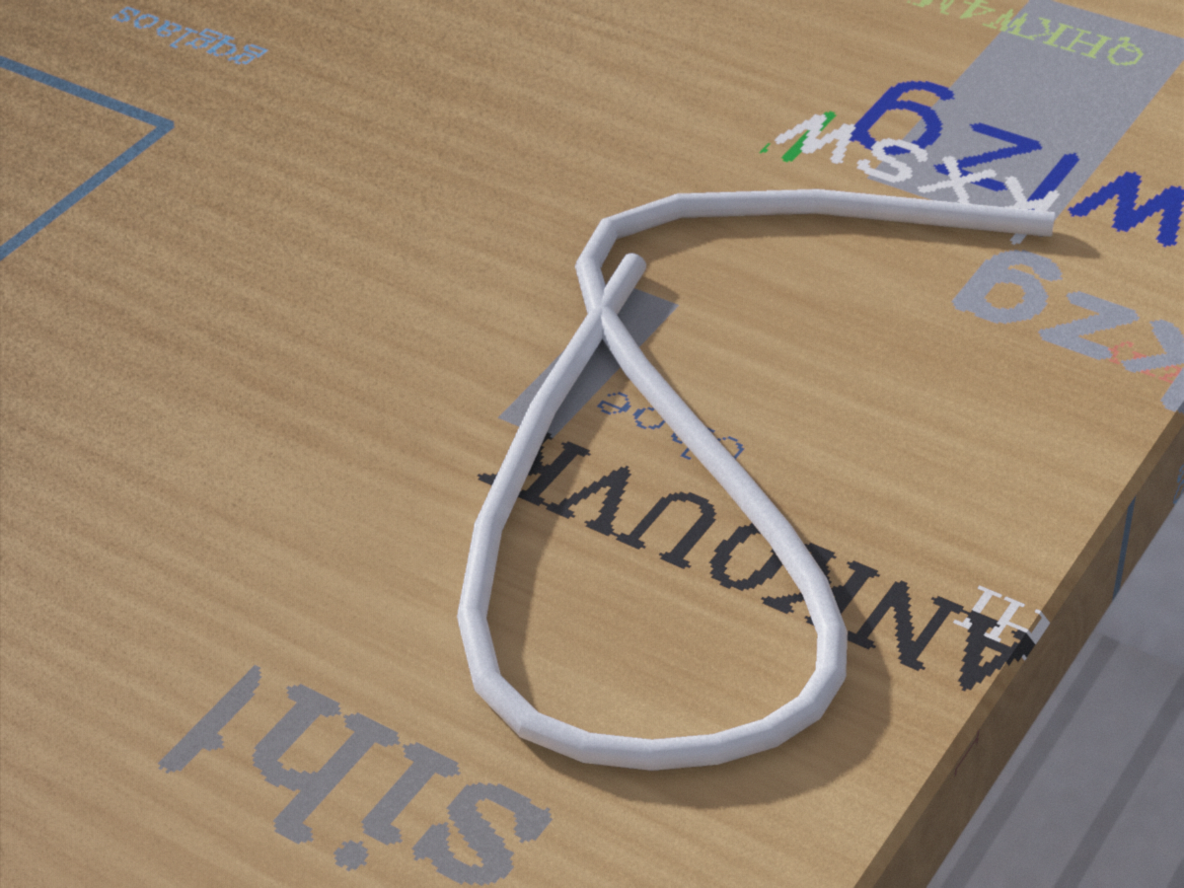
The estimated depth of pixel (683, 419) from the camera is 0.432m.
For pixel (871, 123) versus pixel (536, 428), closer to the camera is pixel (536, 428).
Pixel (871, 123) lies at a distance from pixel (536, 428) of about 0.126m.
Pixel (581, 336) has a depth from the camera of 0.450m.
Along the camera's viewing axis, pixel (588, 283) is 0.463m out.
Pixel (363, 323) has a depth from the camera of 0.464m.
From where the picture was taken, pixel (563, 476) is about 0.429m away.
